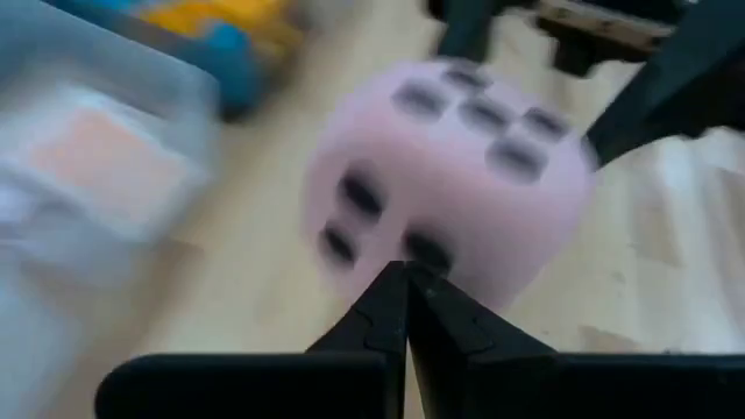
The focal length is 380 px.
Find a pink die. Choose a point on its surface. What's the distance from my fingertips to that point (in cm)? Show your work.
Where the fingertips would meet: pixel (410, 279), depth ≈ 11.0 cm
Pink die: pixel (448, 179), depth ≈ 9.2 cm
Forward = object depth − fingertip depth = 9.2 − 11.0 = -1.8 cm
Right of the fingertips ≈ 0.8 cm
Down from the fingertips ≈ -2.7 cm
Total distance = √(forward² + right² + down²) = √((-1.8)² + 0.8² + (-2.7)²) = 3.3 cm
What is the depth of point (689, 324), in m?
0.276
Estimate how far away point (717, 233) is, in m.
0.326
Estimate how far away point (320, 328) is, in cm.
23.9
